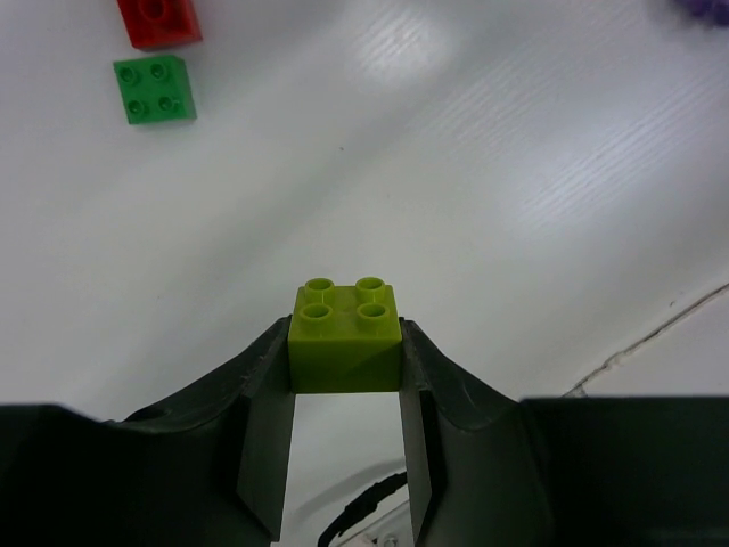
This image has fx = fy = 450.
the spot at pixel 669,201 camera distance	11.1 inches.
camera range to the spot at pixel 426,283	11.5 inches.
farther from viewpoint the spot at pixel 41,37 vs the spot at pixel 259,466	The spot at pixel 41,37.
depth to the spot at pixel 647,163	10.8 inches.
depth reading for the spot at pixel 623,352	12.3 inches.
